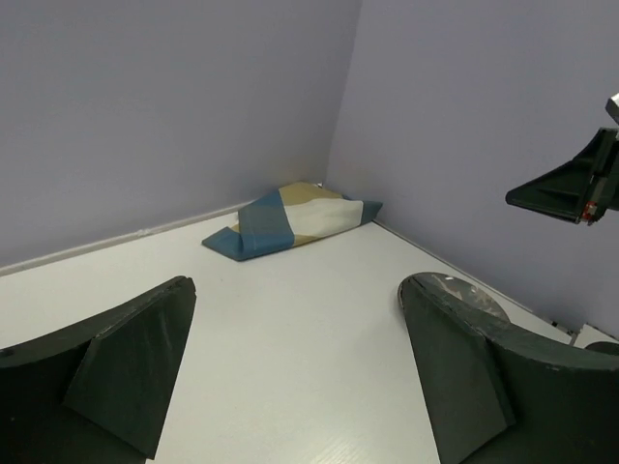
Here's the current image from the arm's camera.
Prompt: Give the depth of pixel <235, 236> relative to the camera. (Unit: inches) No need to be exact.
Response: Estimated at 32 inches.

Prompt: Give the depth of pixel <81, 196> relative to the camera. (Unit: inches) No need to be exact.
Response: Estimated at 26 inches.

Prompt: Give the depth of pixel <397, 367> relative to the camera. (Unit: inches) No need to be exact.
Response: Estimated at 23 inches.

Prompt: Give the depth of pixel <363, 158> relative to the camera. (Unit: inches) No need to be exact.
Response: Estimated at 40 inches.

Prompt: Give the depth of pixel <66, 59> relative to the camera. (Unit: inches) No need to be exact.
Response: Estimated at 21 inches.

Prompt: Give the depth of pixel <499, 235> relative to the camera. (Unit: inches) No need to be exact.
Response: Estimated at 33 inches.

